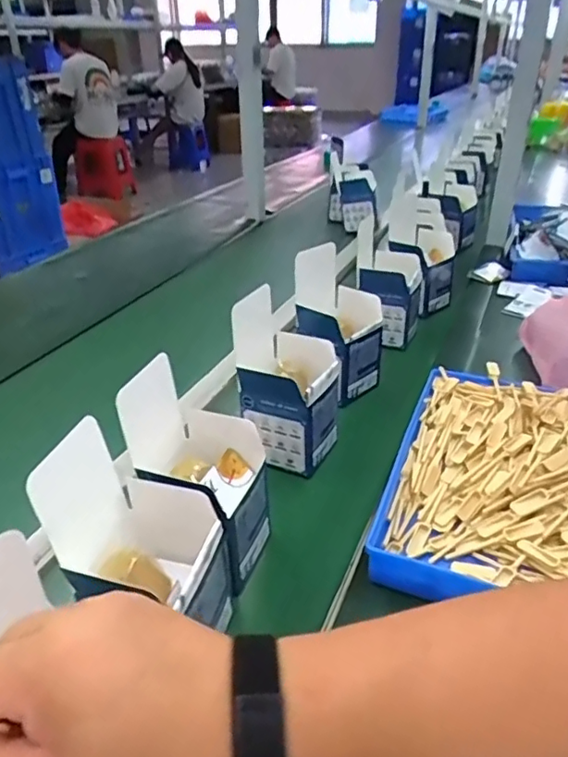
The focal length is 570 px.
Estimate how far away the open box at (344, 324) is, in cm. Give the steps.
Opposite edges: (301, 251), (378, 384)
Physical size ≈ 19.8 cm
Size in the image = √((378 - 301)² + (384 - 251)²) = 154 px
Distance from the camera = focal length × physical size / size in the image = 570 × 19.8 / 154 = 73.3 cm
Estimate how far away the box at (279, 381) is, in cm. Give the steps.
Opposite edges: (266, 283), (288, 472)
Physical size ≈ 20.4 cm
Size in the image = √((288 - 266)² + (472 - 283)²) = 190 px
Distance from the camera = focal length × physical size / size in the image = 570 × 20.4 / 190 = 61.2 cm
